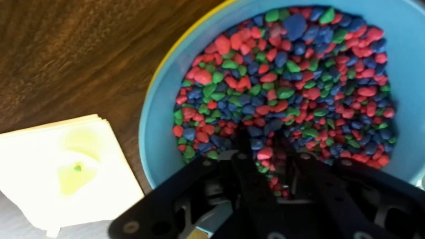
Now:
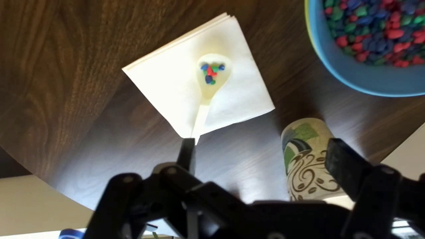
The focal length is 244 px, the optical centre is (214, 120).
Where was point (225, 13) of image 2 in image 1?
[96, 115]
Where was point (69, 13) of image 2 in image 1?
out of view
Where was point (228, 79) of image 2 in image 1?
[97, 176]
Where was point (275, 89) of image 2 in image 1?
hidden
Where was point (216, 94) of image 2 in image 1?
[83, 188]
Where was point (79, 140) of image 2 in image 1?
out of view
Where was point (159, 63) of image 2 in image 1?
[12, 145]
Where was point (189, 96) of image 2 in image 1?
[48, 185]
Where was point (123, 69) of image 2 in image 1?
out of view
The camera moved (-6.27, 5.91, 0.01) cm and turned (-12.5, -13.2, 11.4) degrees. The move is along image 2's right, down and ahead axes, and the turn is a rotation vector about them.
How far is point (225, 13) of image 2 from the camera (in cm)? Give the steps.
Same point in image 1: (96, 115)
Lens distortion: small
Without the rotation = (96, 115) rotated by (12.5, 13.2, -11.4) degrees = (154, 80)
Disparity in x = 154 - 225 = -71 px
Pixels from centre = 154 - 214 = -60 px
Depth = (focal length · move right - pixels from centre · move ahead) / disparity = (244 · (-6.27) - (-60) · 0.01) / (-71) = (-1529.88 - (-0.6)) / (-71) = -1529.28 / (-71) = 21.5 cm
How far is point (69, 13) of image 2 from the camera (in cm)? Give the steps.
Same point in image 1: out of view, so can't triangulate
Estimated depth ≈ 21.2 cm
